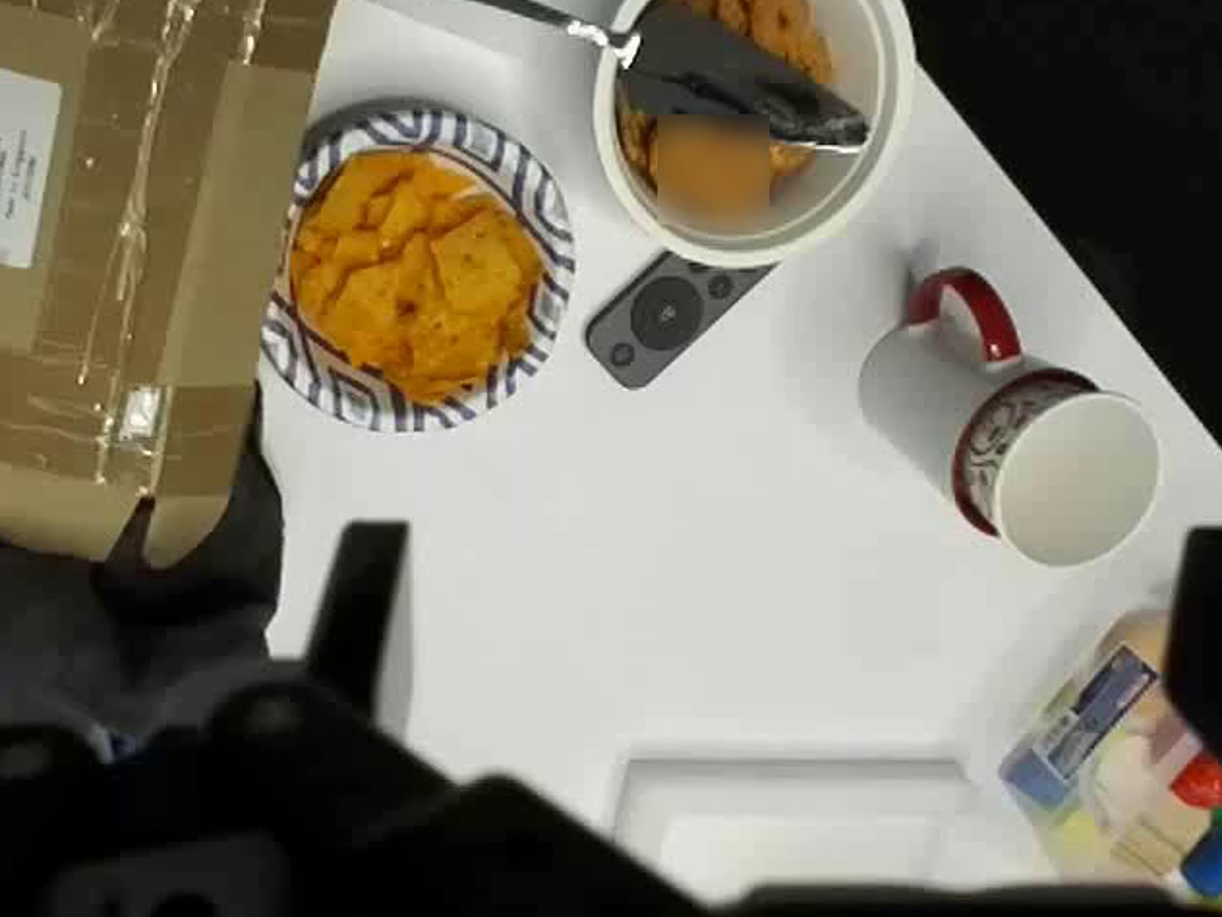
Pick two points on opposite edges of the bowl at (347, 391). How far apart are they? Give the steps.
True size ≈ 15.1 cm
Edge pixels: (389, 429), (459, 112)
Size in the image = sqrt((459 - 389)^2 + (429 - 112)^2) = 325 px
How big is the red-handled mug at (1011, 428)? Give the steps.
True size ≈ 15.0 cm
Edge pixels: (894, 330), (1135, 531)
Size in the image = sqrt((1135 - 894)^2 + (531 - 330)^2) = 314 px
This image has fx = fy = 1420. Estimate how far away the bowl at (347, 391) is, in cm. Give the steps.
Depth = focal length * true size / size in the image = 1420 * 15.1 / 325 = 66.0 cm
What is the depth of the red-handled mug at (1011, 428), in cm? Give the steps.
Depth = focal length * true size / size in the image = 1420 * 15.0 / 314 = 67.8 cm
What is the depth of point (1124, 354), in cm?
79.1
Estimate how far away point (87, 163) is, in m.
0.557
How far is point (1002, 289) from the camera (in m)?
0.755
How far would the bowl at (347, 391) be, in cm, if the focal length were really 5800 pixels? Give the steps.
Depth = focal length * true size / size in the image = 5800 * 15.1 / 325 = 269.5 cm
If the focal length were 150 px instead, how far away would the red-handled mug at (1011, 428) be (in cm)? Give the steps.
Depth = focal length * true size / size in the image = 150 * 15.0 / 314 = 7.2 cm
